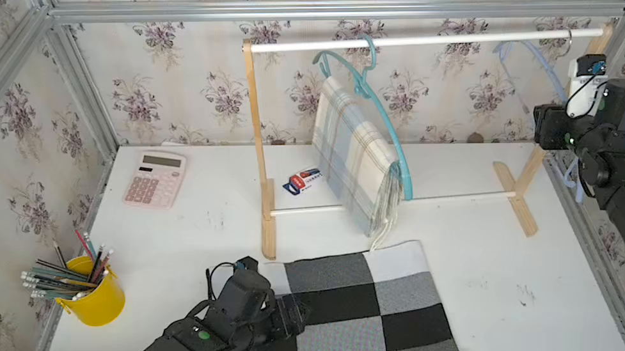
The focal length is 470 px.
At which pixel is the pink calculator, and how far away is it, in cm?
(156, 181), 113.1 cm
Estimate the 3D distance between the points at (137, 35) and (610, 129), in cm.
93.5
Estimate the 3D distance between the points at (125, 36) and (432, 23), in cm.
68.2
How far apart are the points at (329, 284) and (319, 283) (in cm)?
2.1
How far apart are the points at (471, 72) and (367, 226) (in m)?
0.483
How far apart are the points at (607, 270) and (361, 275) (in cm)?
56.3
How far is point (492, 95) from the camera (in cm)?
117.9
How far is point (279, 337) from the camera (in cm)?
75.1
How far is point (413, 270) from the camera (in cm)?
98.2
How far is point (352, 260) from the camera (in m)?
1.003
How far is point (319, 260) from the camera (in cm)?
101.0
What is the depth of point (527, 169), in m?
1.050
